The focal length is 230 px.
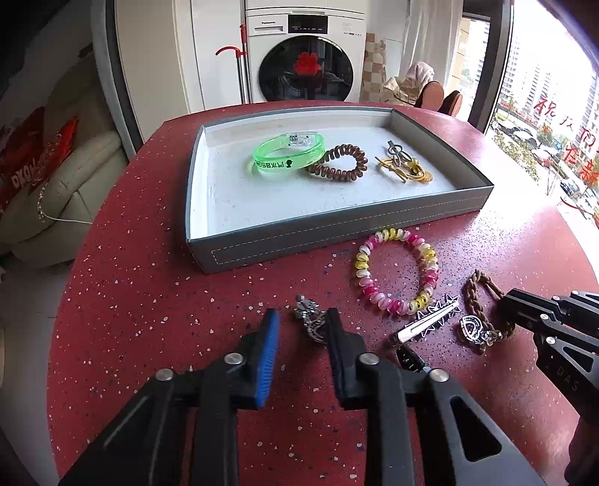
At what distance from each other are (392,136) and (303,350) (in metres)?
0.318

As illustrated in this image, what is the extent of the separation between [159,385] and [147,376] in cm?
7.9

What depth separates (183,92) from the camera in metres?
0.670

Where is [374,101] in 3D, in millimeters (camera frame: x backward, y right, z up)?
(-1114, 436, 925)

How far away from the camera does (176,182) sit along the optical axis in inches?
9.05

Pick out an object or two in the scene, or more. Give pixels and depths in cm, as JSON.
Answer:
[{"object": "silver ornament", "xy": [310, 321], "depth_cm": 13.1}]

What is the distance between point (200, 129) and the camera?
23.7 cm

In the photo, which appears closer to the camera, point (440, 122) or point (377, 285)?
point (377, 285)

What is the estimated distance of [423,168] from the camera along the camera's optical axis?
24.0 cm

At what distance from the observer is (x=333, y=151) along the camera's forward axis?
215 mm

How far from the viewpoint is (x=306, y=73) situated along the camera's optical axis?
0.910m

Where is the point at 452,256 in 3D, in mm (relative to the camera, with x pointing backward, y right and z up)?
(-166, 127, -1)

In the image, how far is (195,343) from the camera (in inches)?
4.96

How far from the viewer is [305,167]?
0.213 m

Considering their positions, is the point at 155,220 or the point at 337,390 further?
the point at 155,220

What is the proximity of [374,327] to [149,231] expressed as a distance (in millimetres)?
207

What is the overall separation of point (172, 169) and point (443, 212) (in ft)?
1.032

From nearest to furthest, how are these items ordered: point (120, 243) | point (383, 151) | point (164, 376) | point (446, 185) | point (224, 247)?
1. point (164, 376)
2. point (224, 247)
3. point (120, 243)
4. point (446, 185)
5. point (383, 151)
